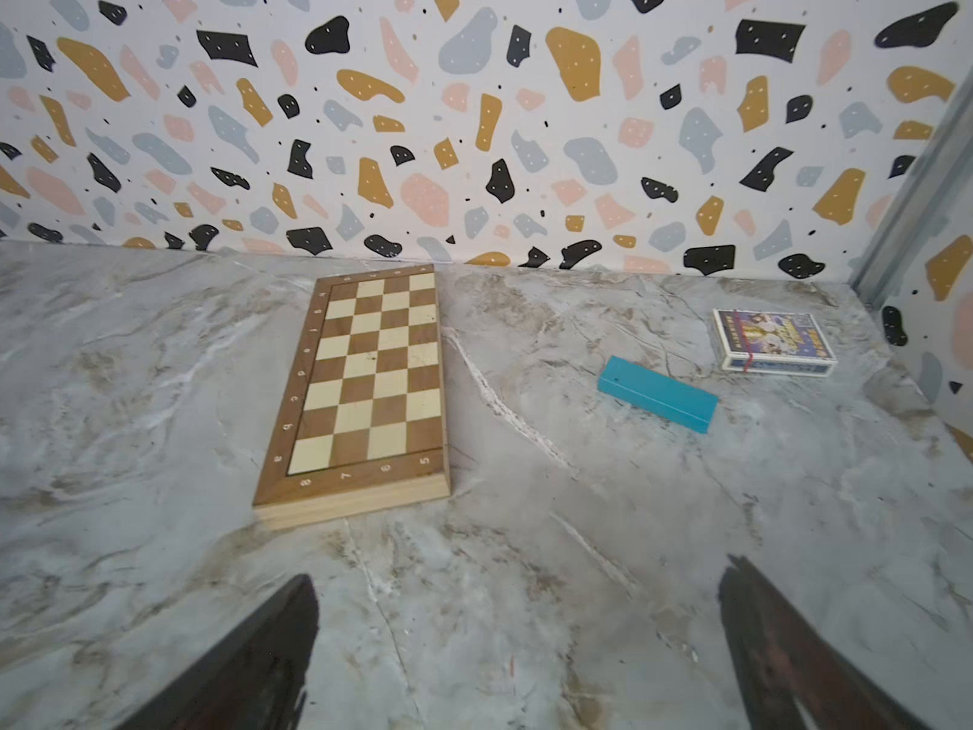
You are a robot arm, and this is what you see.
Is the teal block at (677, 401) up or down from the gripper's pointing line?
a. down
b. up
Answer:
a
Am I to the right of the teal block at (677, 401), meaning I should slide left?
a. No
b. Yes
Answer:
a
